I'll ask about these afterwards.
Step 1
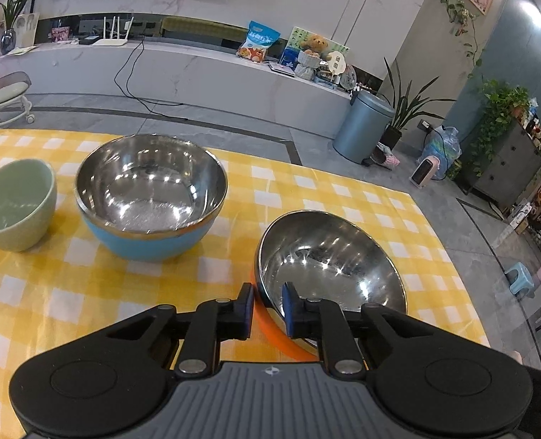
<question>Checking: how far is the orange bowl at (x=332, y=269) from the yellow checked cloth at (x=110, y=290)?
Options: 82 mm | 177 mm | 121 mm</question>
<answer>177 mm</answer>
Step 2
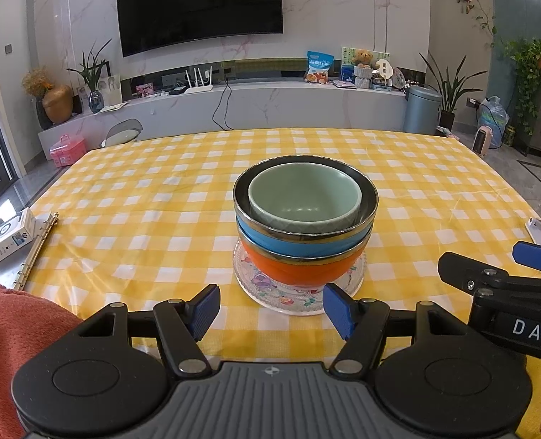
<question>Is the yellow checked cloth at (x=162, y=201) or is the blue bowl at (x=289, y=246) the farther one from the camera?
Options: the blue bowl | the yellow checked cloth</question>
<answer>the yellow checked cloth</answer>
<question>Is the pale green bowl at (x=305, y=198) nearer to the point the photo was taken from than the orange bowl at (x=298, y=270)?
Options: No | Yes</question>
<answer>No</answer>
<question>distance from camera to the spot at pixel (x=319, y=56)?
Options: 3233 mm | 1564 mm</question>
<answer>1564 mm</answer>
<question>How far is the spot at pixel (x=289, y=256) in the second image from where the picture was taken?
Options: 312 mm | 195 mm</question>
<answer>195 mm</answer>
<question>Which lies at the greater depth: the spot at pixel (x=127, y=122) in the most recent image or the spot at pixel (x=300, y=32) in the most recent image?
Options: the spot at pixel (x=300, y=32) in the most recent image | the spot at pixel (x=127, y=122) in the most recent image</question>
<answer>the spot at pixel (x=300, y=32) in the most recent image</answer>
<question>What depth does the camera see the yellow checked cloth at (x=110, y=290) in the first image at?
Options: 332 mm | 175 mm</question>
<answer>175 mm</answer>
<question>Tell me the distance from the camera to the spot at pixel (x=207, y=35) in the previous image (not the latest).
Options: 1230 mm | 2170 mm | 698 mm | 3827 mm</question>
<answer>1230 mm</answer>
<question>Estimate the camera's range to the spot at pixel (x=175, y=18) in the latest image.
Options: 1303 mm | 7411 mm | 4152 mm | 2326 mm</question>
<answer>1303 mm</answer>
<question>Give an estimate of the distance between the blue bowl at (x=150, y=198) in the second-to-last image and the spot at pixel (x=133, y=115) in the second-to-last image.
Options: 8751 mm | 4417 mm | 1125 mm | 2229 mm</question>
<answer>1125 mm</answer>
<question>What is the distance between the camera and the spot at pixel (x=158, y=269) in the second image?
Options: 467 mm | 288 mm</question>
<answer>288 mm</answer>
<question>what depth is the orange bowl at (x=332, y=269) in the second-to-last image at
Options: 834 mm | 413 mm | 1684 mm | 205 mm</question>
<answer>205 mm</answer>
